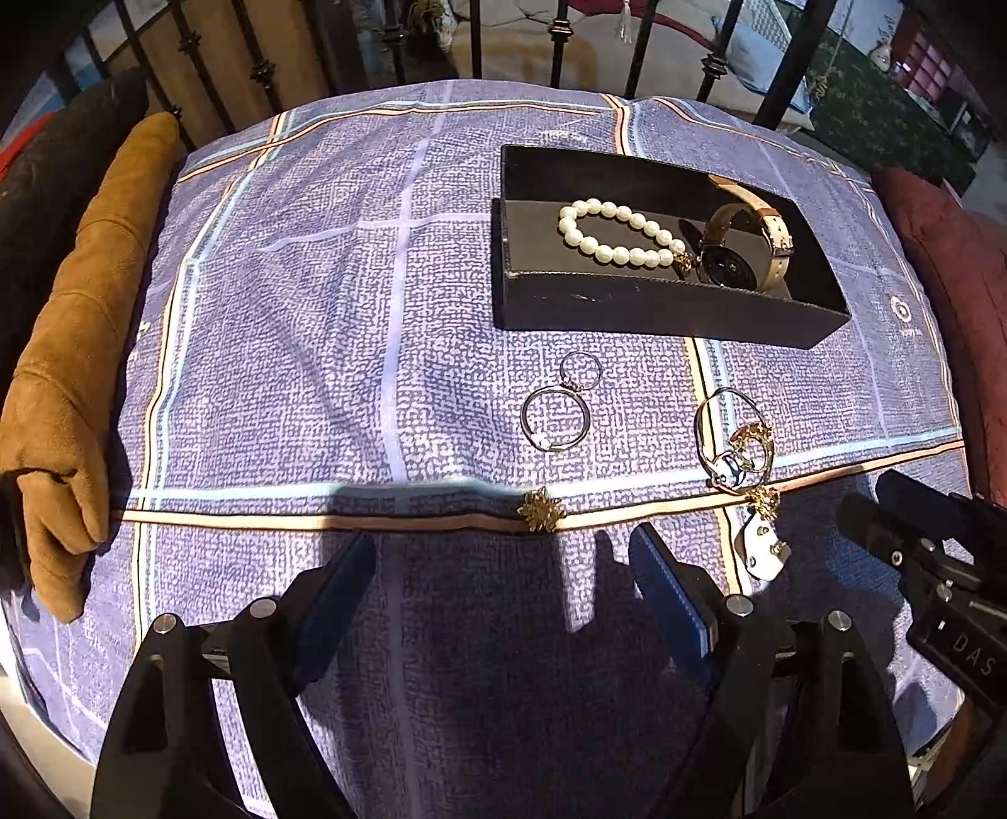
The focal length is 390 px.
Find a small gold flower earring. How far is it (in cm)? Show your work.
Location: (539, 511)
Edges: (524, 495), (557, 528)
Apparent span = sqrt((557 - 524)**2 + (528 - 495)**2) = 47 px
Real span ~ 1.9 cm
Depth = focal length * real span / apparent span = 390 * 1.9 / 47 = 15.8 cm
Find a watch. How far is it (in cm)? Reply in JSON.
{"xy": [743, 243], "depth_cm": 20.4}
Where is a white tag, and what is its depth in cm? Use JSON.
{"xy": [759, 549], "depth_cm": 14.5}
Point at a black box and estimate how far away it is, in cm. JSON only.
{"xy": [630, 303], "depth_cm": 15.5}
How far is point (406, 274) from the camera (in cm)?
18.4
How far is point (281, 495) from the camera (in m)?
0.15
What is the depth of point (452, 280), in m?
0.18
